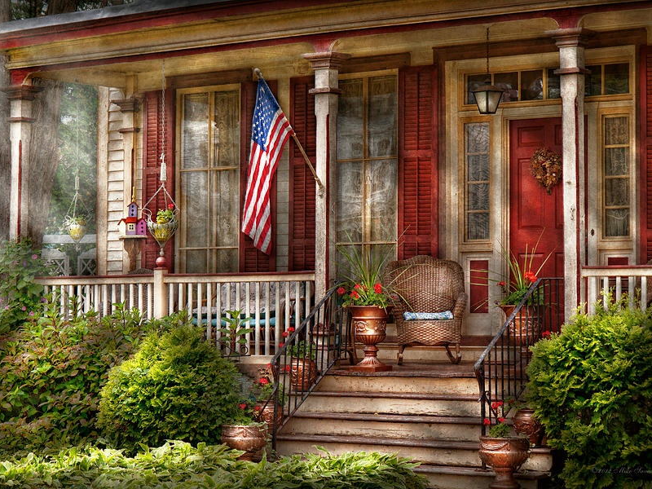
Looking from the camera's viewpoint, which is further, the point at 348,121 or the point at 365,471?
the point at 348,121

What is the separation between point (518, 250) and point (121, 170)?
5463 millimetres

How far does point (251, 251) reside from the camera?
35.7 feet

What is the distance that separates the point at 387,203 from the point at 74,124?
14373 mm

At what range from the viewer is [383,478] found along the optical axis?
20.1 feet

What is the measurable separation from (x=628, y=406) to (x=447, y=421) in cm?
158

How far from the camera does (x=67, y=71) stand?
10745 mm

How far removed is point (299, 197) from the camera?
10.7 meters

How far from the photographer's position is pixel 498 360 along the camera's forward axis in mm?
8667

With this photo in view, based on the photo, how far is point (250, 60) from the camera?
10820 millimetres

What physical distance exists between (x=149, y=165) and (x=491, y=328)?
197 inches

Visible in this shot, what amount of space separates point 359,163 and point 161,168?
2403mm

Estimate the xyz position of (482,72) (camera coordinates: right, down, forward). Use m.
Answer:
(1.79, -1.98, 9.92)

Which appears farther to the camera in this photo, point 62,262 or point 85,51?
point 62,262

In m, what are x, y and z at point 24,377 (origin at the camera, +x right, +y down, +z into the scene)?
(-3.22, 1.42, 9.15)

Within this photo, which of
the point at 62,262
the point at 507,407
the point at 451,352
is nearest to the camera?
the point at 507,407

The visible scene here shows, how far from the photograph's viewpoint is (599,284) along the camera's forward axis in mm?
8112

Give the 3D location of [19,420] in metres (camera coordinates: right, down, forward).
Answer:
(-3.14, 1.81, 8.79)

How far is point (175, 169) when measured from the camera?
37.2 ft

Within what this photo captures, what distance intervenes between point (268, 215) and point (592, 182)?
3.81 meters

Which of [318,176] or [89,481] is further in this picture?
[318,176]

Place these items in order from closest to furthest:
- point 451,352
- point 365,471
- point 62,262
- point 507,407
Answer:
1. point 365,471
2. point 507,407
3. point 451,352
4. point 62,262

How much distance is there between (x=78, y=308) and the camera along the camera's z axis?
10274 mm
